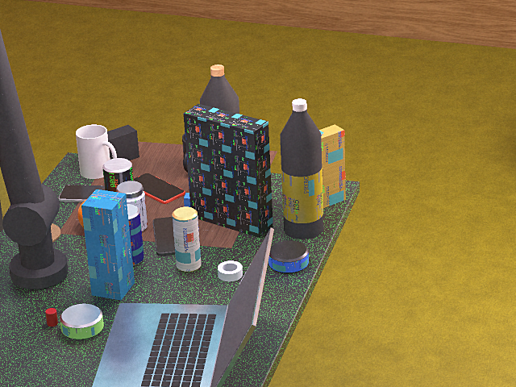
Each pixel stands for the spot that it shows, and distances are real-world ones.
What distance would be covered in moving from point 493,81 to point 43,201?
8.846 ft

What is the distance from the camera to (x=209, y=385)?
2.81 metres

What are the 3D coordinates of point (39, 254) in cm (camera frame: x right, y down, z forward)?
(-45.5, 12.7, 314.0)

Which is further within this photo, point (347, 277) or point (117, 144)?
point (347, 277)

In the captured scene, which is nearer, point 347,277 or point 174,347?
point 174,347

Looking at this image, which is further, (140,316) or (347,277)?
(347,277)

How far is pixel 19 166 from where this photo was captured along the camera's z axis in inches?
119.73

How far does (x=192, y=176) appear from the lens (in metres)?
3.33

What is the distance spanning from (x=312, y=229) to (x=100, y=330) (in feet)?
1.81

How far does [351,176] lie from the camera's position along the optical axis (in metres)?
4.86

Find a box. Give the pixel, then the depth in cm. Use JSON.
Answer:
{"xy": [229, 169], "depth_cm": 325.9}

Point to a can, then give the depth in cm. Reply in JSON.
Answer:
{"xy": [186, 239], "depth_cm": 314.3}

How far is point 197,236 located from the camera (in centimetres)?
315.5

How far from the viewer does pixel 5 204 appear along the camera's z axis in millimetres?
4794

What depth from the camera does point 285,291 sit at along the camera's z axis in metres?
3.11

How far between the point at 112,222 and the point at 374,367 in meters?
1.17

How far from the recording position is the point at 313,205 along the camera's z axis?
325.1cm

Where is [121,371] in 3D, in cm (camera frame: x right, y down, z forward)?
(-26.0, 33.8, 286.5)

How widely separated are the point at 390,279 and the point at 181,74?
5.281 ft
